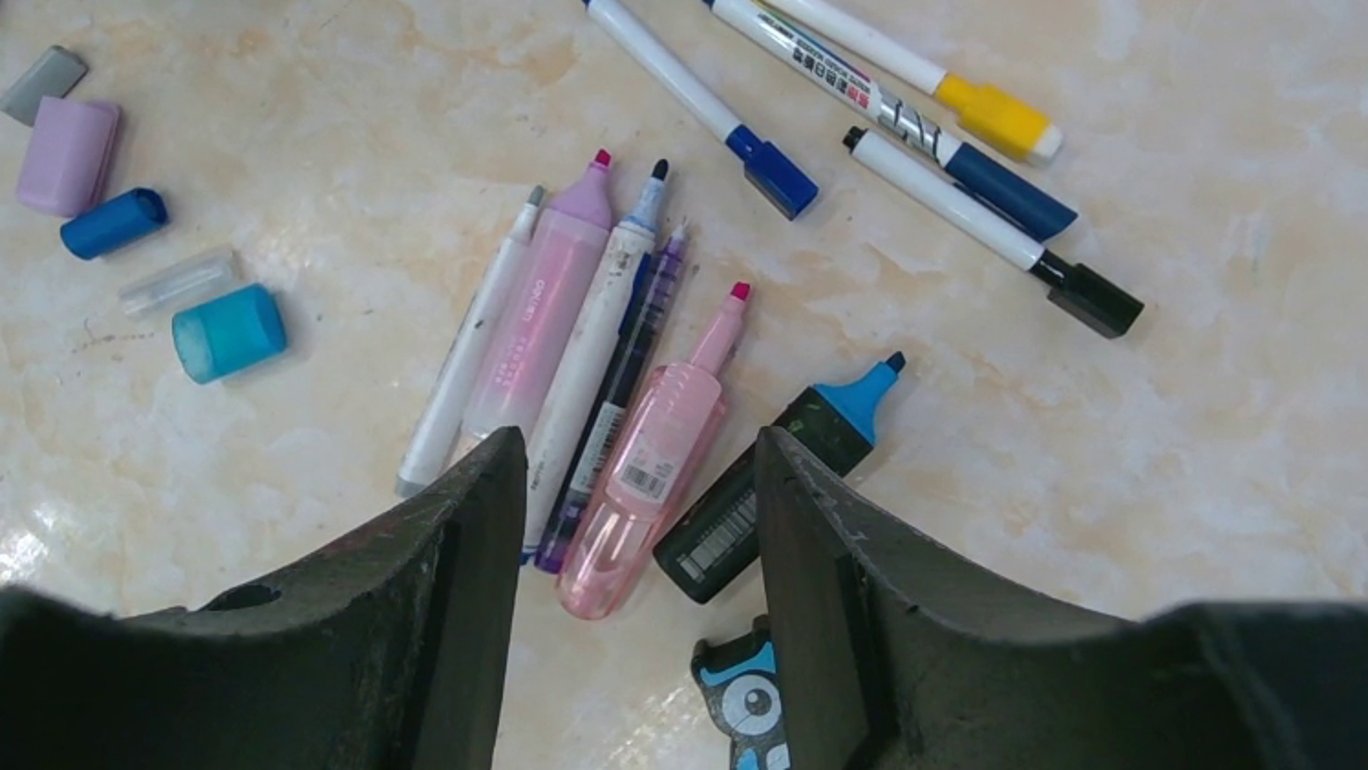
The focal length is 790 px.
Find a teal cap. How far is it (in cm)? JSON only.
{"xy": [227, 331], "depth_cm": 26.5}
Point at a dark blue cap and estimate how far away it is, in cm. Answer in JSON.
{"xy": [127, 218], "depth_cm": 27.1}
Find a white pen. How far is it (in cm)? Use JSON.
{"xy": [427, 428], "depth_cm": 25.7}
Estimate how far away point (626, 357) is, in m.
0.26
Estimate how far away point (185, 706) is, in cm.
4.5
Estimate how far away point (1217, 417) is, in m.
0.24
